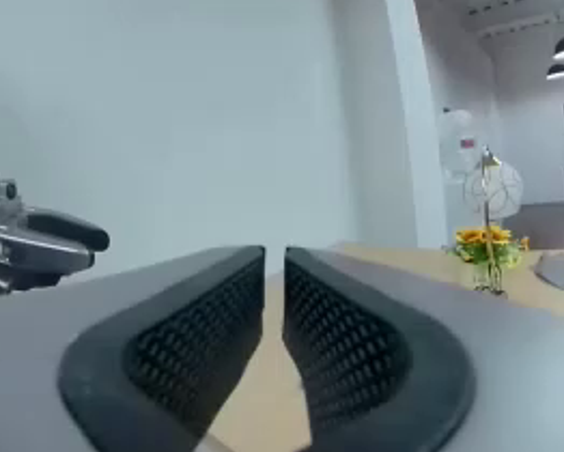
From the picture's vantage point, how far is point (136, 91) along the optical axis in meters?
0.764

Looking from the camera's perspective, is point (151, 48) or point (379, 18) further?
point (379, 18)

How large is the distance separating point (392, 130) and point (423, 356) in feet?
5.190

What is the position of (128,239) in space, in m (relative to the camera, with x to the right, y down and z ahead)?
(-0.389, 0.053, 0.822)

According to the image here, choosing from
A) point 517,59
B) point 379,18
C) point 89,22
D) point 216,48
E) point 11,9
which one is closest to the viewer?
point 11,9

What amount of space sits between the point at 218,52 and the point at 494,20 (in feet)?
16.134

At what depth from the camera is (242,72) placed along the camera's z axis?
1008 millimetres

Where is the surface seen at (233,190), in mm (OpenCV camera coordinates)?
(-154, -109, 1048)

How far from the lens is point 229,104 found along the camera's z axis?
3.251ft

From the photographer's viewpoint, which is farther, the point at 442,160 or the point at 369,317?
the point at 442,160

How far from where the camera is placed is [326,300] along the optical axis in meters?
0.101

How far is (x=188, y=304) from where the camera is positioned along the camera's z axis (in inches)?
3.42

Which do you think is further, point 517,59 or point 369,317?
point 517,59

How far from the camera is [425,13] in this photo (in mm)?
2552

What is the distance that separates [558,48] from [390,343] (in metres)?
5.176

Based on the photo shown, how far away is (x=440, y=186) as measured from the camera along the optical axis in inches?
71.97

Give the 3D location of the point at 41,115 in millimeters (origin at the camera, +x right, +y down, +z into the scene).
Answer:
(-549, -208, 612)

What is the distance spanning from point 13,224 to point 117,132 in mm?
551

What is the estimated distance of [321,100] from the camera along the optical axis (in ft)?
4.403

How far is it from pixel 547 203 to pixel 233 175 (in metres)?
5.045

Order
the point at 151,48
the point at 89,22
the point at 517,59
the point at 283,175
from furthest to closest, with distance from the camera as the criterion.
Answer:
the point at 517,59 > the point at 283,175 > the point at 151,48 > the point at 89,22

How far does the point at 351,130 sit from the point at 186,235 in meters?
0.988

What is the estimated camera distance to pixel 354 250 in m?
1.368
